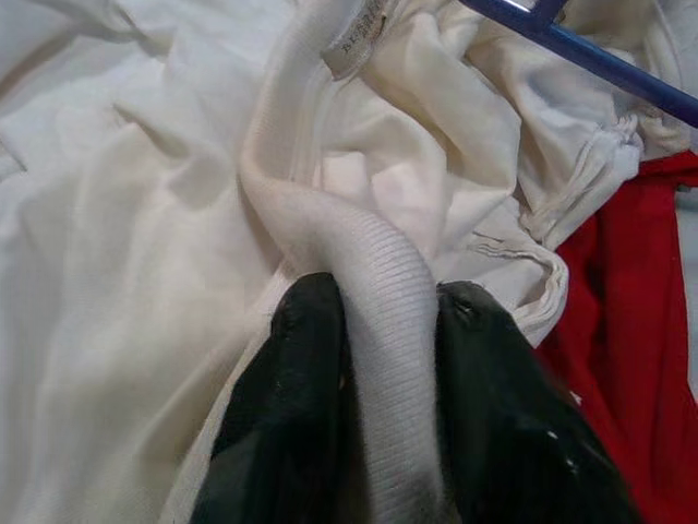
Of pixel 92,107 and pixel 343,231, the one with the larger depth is pixel 92,107.
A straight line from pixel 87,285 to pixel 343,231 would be 0.064 m long.
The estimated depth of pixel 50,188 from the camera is 0.118 m.
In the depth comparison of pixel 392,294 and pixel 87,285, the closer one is pixel 392,294.
